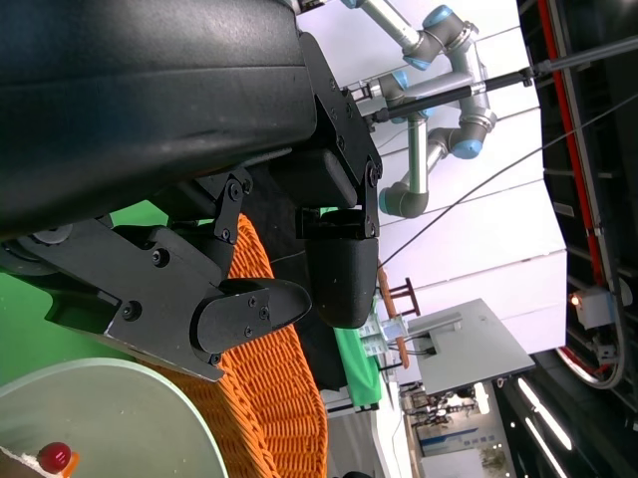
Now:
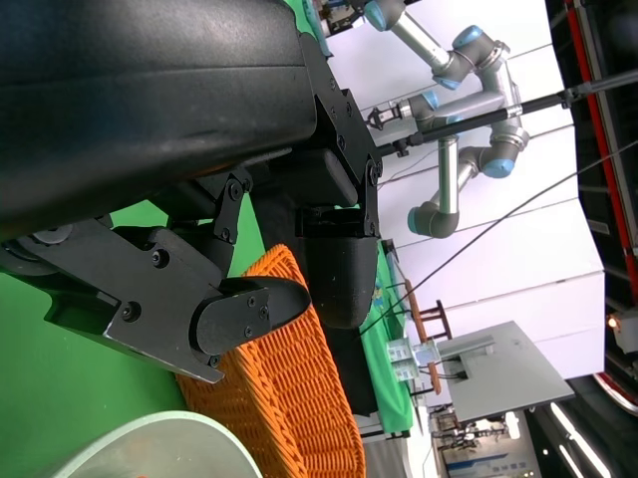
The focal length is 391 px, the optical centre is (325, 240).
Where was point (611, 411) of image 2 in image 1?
[573, 384]
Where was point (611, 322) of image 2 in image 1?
[574, 300]
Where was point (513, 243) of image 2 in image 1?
[482, 223]
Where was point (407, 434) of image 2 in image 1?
[376, 407]
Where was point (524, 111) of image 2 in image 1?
[488, 88]
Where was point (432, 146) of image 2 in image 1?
[401, 126]
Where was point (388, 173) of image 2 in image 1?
hidden
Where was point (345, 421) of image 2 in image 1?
[307, 389]
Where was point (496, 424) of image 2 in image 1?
[467, 400]
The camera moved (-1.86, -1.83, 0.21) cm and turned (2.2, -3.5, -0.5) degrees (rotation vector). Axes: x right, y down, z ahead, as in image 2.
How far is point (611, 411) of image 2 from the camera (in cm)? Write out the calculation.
In image 1: (573, 384)
Lens distortion: small
With the camera's turn undone = (573, 384) rotated by (-2.2, 3.5, 0.5) degrees = (611, 410)
Parallax in y = 410 - 411 = -1 px, too small to triangulate
Depth ≈ 521.9 cm
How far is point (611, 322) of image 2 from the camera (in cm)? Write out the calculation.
In image 1: (574, 300)
Lens distortion: small
With the camera's turn undone = (574, 300) rotated by (-2.2, 3.5, 0.5) degrees = (610, 321)
Parallax in x = 610 - 611 = -1 px, too small to triangulate
Depth ≈ 428.1 cm
